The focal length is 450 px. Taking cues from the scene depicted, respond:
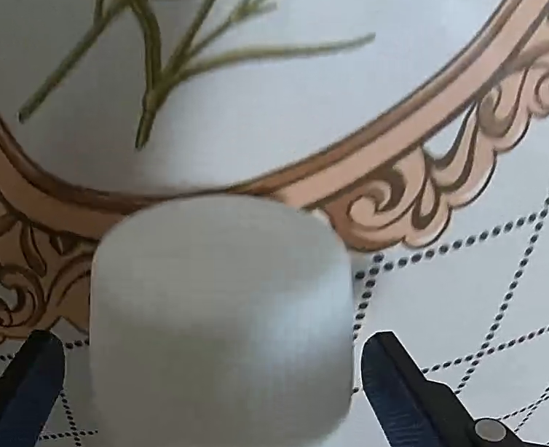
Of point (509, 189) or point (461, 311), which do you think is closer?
point (509, 189)

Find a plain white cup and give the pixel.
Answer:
(221, 364)

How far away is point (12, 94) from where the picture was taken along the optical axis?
85 millimetres

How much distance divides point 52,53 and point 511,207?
114mm

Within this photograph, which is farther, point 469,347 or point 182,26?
point 469,347

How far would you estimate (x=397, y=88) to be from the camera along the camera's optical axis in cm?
8.7

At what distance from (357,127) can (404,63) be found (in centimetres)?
1.7

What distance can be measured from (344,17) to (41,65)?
6.4 centimetres

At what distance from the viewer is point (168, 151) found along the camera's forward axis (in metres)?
0.094

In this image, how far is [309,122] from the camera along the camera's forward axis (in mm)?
91

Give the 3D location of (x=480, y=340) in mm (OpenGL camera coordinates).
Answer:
(67, -37, -128)

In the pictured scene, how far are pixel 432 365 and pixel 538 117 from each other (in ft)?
0.271

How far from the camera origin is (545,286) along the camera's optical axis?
11.8 centimetres

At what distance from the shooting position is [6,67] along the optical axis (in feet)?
0.266

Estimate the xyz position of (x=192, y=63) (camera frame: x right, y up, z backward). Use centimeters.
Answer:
(-1.6, 3.2, -8.4)

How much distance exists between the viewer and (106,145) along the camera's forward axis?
93 millimetres

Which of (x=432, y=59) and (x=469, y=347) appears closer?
(x=432, y=59)

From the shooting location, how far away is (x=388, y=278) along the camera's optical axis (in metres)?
0.114
